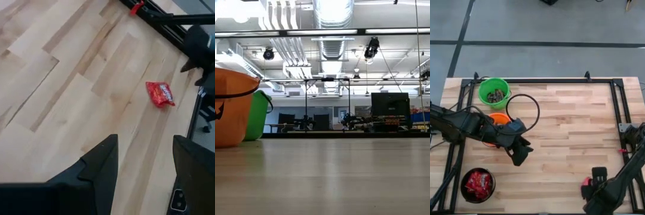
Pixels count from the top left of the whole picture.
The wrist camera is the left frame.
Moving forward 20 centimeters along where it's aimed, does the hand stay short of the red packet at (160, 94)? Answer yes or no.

Yes

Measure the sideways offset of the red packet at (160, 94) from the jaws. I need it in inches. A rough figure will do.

3 inches right.

